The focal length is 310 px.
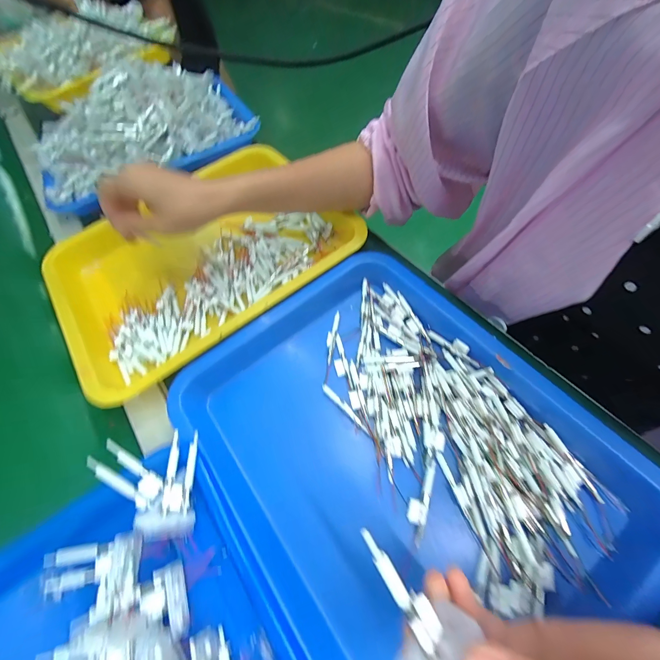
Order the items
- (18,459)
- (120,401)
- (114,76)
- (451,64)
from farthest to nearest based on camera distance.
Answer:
(18,459) → (114,76) → (120,401) → (451,64)

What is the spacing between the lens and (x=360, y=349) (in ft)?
1.016

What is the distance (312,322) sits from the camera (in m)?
0.334

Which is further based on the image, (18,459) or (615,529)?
(18,459)

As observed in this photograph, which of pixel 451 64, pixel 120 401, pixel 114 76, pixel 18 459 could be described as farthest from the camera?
pixel 18 459

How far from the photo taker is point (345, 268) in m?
0.335

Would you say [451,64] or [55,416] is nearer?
[451,64]

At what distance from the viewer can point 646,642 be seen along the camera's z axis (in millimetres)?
133

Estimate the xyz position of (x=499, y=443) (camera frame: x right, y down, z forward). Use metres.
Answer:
(0.135, 0.090, 0.249)

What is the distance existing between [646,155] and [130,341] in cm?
41.3

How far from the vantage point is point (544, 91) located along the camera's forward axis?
16.8 cm

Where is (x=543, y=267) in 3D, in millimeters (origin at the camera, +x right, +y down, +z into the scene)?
(154, -45, 226)

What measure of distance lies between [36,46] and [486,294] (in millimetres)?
817

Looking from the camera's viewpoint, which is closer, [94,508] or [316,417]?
[94,508]

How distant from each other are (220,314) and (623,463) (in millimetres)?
372

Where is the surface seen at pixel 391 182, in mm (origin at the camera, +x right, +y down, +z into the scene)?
(63, -150, 317)

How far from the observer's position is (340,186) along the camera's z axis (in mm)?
333

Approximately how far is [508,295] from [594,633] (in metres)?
0.216

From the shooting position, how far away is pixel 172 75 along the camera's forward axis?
485mm

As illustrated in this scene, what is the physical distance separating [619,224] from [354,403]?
0.215 metres

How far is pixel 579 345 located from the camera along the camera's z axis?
287 mm

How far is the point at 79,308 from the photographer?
14.11 inches

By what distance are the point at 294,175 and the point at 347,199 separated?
0.065m
